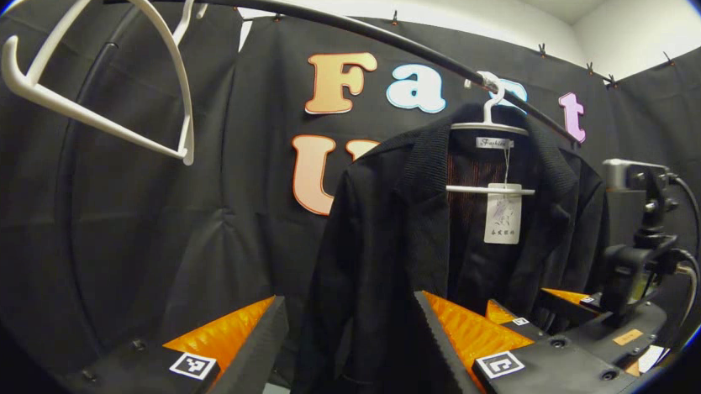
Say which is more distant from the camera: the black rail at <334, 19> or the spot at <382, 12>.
The spot at <382, 12> is further.

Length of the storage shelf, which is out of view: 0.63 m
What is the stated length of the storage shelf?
The stated length of the storage shelf is 0.63 m.

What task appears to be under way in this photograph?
Handling a garment on a hanger

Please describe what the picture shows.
A dark jacket with a tag hangs on a white hanger from a rail, with orange and black grippers in front of it and colourful letters on a black cloth backdrop.

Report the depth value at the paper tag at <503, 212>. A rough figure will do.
Its depth is about 31 centimeters.

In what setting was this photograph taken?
An indoor area with black cloth backdrops

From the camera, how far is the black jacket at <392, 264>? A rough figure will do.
About 32 centimeters.

